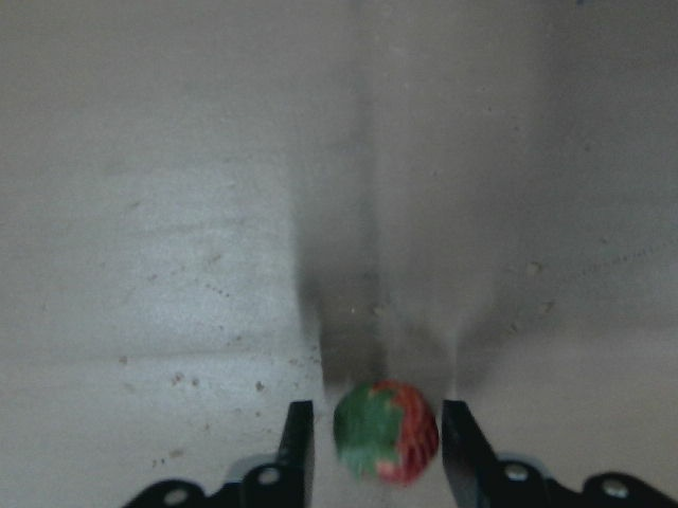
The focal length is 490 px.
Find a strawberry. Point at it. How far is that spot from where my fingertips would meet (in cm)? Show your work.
Where the fingertips would meet: pixel (377, 432), depth ≈ 16.0 cm
Strawberry: pixel (385, 420), depth ≈ 14.3 cm
Ahead = object depth - fingertip depth = 14.3 - 16.0 = -1.7 cm
Right of the fingertips ≈ 0.1 cm
Down from the fingertips ≈ -1.0 cm
Straight-line distance = sqrt(ahead^2 + right^2 + down^2) = sqrt((-1.7)^2 + 0.1^2 + (-1.0)^2) = 2.0 cm
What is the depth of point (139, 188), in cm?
15.2
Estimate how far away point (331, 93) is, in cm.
14.4
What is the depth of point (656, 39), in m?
0.139
